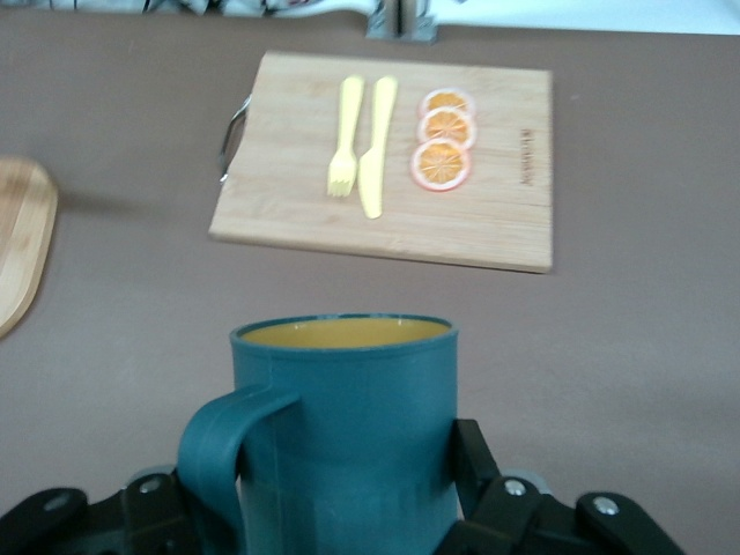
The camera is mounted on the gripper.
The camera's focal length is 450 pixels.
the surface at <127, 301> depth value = 43.4cm.
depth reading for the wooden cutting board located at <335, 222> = 43.5cm.
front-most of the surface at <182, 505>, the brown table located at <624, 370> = The surface at <182, 505>.
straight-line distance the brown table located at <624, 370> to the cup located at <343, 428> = 34.9cm.
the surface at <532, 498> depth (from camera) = 10.6cm.
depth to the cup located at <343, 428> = 11.8cm.
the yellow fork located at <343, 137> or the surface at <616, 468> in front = The surface at <616, 468>.
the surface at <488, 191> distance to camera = 43.8cm.
